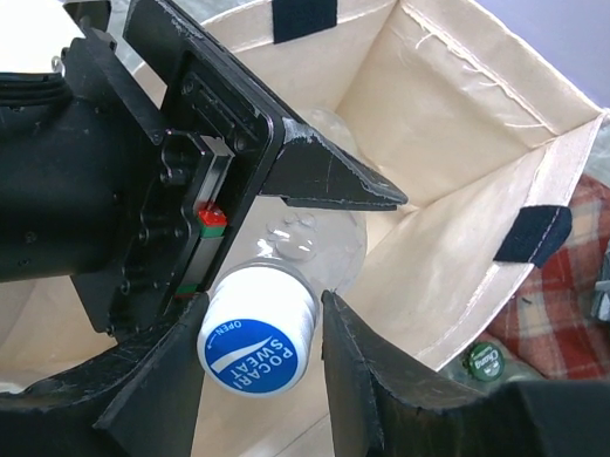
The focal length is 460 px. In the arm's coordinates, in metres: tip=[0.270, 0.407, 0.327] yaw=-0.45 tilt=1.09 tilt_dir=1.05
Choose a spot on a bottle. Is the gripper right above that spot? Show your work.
Bottle: pixel (290, 253)
Going straight down, the gripper lands at: (264, 303)
Error right in the picture ≈ 0.007 m
Error up in the picture ≈ 0.015 m
Picture right, in the arm's axes = (cos(yaw), sin(yaw)) = (cos(-0.45), sin(-0.45)) = (0.900, -0.435)
Picture up, in the arm's axes = (-sin(yaw), cos(yaw)) = (0.435, 0.900)
Move = error right × picture right + error up × picture up = 0.007 × (0.900, -0.435) + 0.015 × (0.435, 0.900) = (0.013, 0.010) m
Target = tip + move = (0.270, 0.407) + (0.013, 0.010) = (0.283, 0.417) m
Distance to move = √(0.013² + 0.010²) = 0.016 m
Lined up (within 0.02 m)? 0.016 < 0.02, so yes
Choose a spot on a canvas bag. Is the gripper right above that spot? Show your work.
Canvas bag: pixel (463, 116)
Going straight down, the gripper lands at: (264, 303)
Error right in the picture ≈ 0.145 m
Error up in the picture ≈ 0.138 m
Picture right, in the arm's axes = (cos(yaw), sin(yaw)) = (cos(-0.45), sin(-0.45)) = (0.900, -0.435)
Picture up, in the arm's axes = (-sin(yaw), cos(yaw)) = (0.435, 0.900)
Move = error right × picture right + error up × picture up = 0.145 × (0.900, -0.435) + 0.138 × (0.435, 0.900) = (0.191, 0.061) m
Target = tip + move = (0.270, 0.407) + (0.191, 0.061) = (0.461, 0.468) m
Distance to move = √(0.191² + 0.061²) = 0.201 m
Lined up (within 0.02 m)? 0.201 ≥ 0.02, so no
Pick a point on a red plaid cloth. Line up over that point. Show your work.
Red plaid cloth: pixel (546, 325)
Going straight down, the gripper lands at: (264, 303)
Error right in the picture ≈ 0.316 m
Error up in the picture ≈ 0.006 m (as if seen from straight overhead; perspective puts the point's pixel below the landing spot)
Picture right, in the arm's axes = (cos(yaw), sin(yaw)) = (cos(-0.45), sin(-0.45)) = (0.900, -0.435)
Picture up, in the arm's axes = (-sin(yaw), cos(yaw)) = (0.435, 0.900)
Move = error right × picture right + error up × picture up = 0.316 × (0.900, -0.435) + 0.006 × (0.435, 0.900) = (0.287, -0.132) m
Target = tip + move = (0.270, 0.407) + (0.287, -0.132) = (0.557, 0.275) m
Distance to move = √(0.287² + (-0.132)²) = 0.316 m
Lined up already (within 0.02 m)? 0.316 ≥ 0.02, so no
